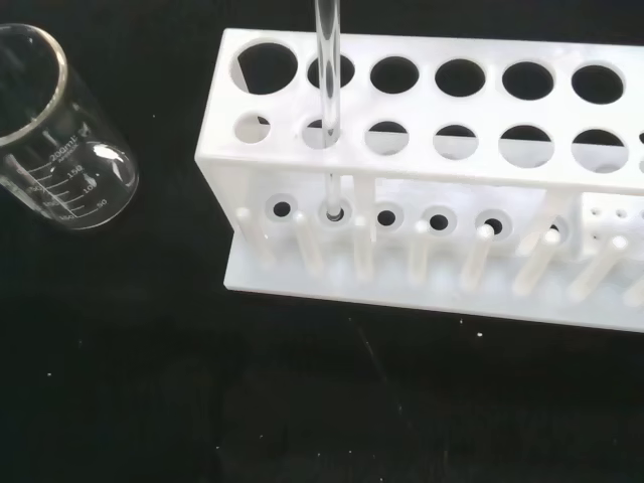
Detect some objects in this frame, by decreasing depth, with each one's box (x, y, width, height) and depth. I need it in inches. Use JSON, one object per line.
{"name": "glass beaker", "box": [0, 24, 138, 205], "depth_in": 11.6}
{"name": "white test tube rack", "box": [196, 29, 448, 302], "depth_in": 9.7}

